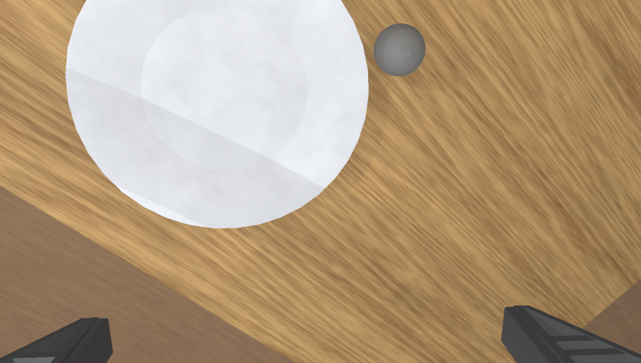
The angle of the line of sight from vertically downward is 25 degrees.
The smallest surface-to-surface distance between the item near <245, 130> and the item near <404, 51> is 0.8 centimeters.
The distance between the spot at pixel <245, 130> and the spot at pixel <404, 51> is 15.0 centimeters.
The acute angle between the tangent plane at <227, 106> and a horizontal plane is 0 degrees.
